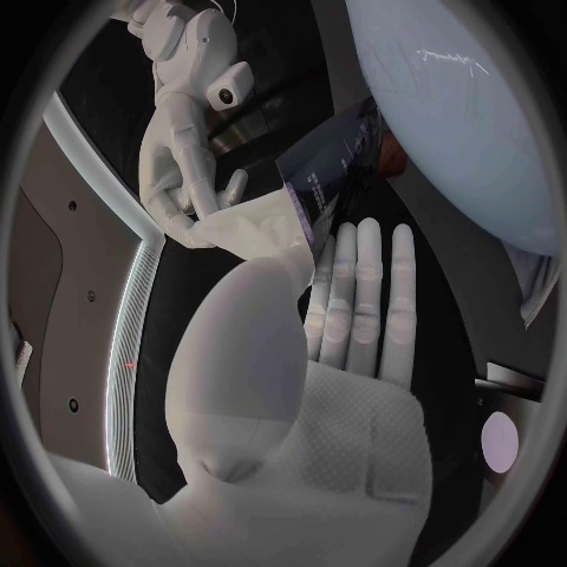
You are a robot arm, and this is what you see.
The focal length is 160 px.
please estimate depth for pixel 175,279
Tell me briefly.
Maybe 103.5 cm.

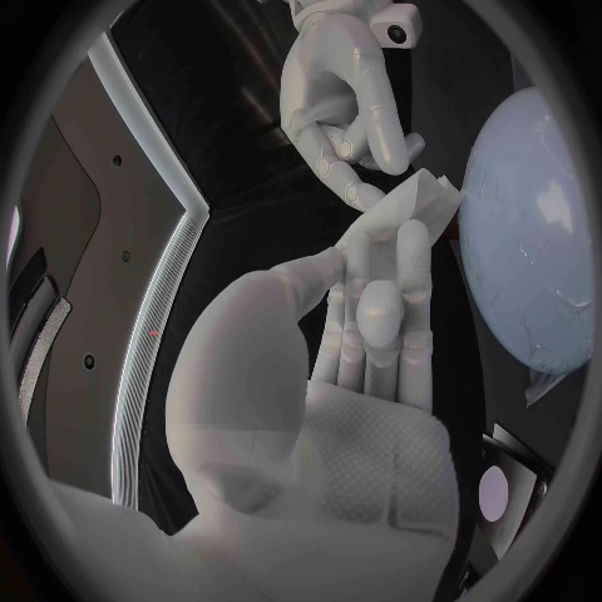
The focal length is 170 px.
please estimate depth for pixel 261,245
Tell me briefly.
Maybe 102.2 cm.

